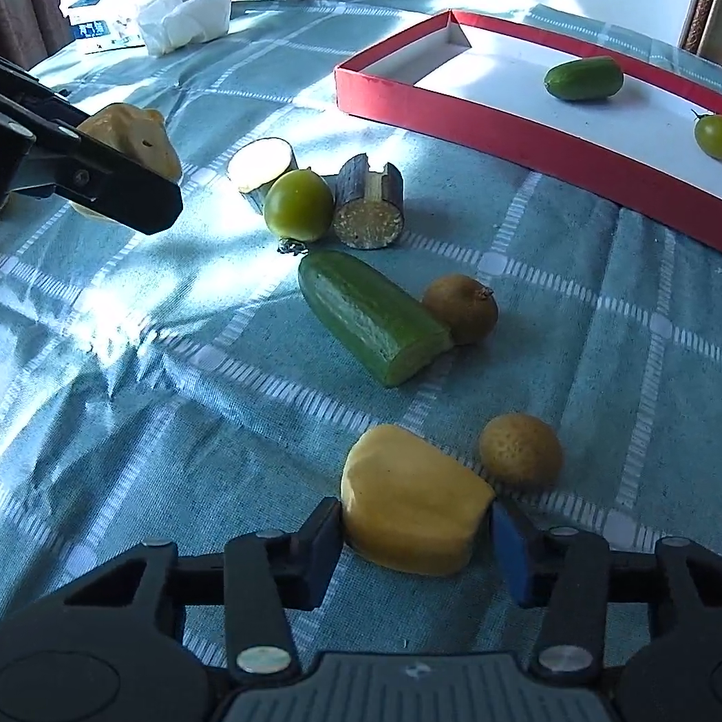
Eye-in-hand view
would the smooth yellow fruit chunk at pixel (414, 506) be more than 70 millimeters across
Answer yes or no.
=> No
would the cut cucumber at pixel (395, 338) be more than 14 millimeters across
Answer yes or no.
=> Yes
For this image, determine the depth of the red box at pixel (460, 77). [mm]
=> 350 millimeters
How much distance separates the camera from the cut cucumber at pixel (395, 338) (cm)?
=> 18.4 centimeters
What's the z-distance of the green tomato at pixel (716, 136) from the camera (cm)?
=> 29.8 centimeters
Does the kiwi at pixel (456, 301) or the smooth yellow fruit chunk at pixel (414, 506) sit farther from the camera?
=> The kiwi
